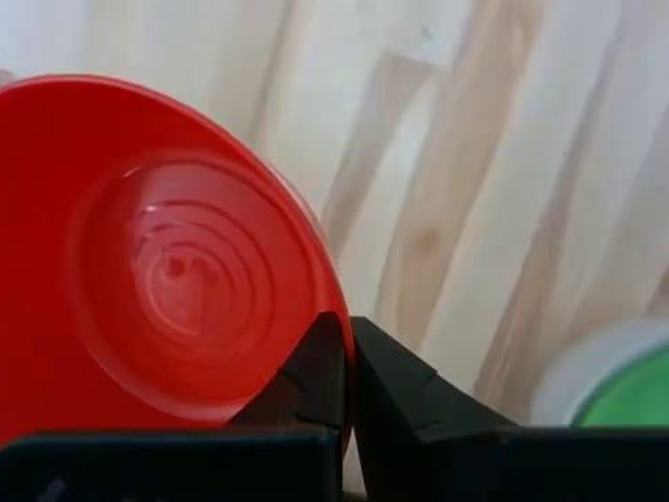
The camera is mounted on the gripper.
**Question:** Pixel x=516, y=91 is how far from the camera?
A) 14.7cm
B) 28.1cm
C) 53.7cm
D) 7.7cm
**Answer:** B)

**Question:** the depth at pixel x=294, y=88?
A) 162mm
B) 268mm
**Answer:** B)

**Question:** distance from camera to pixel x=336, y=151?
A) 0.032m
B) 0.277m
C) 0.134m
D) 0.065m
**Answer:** B)

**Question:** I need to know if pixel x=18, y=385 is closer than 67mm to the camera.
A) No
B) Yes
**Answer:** A)

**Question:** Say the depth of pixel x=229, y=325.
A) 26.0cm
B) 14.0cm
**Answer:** B)

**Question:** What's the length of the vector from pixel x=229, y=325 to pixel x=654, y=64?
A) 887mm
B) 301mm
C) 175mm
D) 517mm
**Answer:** B)

